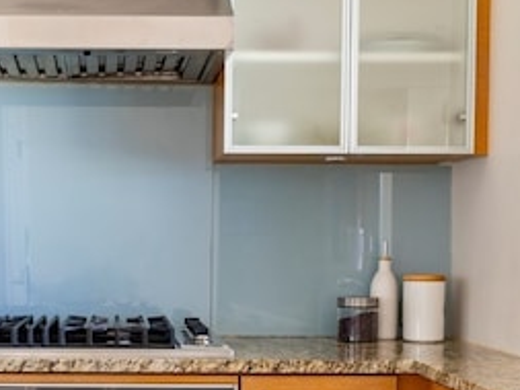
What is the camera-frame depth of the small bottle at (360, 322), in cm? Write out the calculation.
Edges: (357, 295), (357, 342)
Actual size across the line of sight ≈ 13.0 cm
Size in the image = 342 − 295 = 47 px
Focal length ≈ 1000 px
Distance from the camera = focal length × actual size / size in the image = 1000 × 13.0 / 47 = 276.6 cm
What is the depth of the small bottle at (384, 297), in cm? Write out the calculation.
Edges: (383, 255), (386, 341)
Actual size across the line of sight ≈ 24.0 cm
Size in the image = √((386 − 383)² + (341 − 255)²) = 86 px
Distance from the camera = focal length × actual size / size in the image = 1000 × 24.0 / 86 = 279.1 cm
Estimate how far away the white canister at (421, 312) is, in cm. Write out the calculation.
Edges: (424, 273), (424, 343)
Actual size across the line of sight ≈ 19.0 cm
Size in the image = 343 − 273 = 70 px
Distance from the camera = focal length × actual size / size in the image = 1000 × 19.0 / 70 = 271.4 cm
